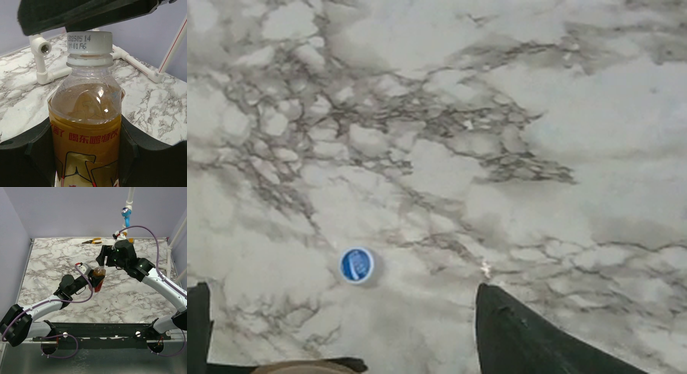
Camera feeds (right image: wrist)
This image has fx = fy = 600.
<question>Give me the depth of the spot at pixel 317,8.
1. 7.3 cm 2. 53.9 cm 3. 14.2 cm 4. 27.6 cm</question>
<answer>2</answer>
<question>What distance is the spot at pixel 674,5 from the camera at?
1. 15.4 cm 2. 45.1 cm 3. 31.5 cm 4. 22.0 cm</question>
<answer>2</answer>
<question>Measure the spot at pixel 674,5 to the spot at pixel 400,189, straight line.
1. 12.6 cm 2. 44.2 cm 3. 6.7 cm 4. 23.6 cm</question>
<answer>4</answer>
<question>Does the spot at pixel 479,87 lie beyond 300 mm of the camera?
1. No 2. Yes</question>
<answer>2</answer>
